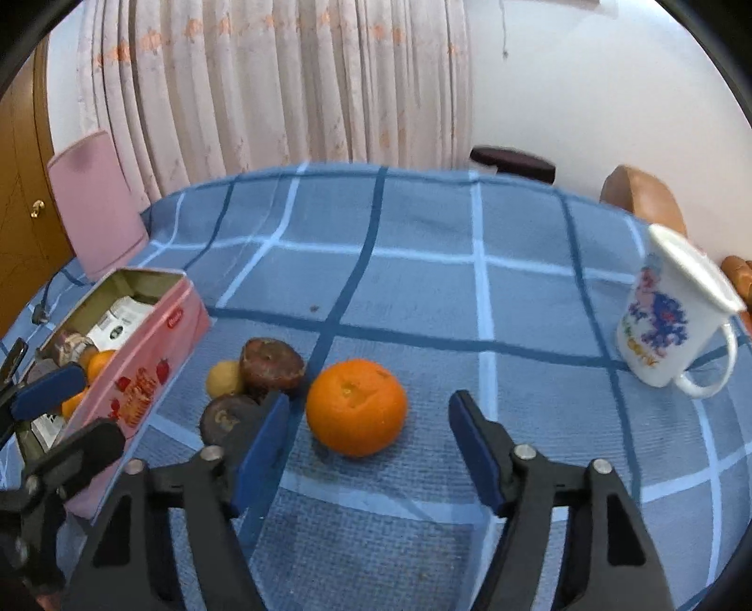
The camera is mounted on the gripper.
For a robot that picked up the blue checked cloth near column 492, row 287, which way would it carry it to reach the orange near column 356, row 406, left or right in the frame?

Left

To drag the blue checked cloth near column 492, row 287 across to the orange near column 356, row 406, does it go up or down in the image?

Down

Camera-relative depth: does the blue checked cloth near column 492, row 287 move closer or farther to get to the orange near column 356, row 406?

Closer

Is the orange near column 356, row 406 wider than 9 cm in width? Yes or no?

No

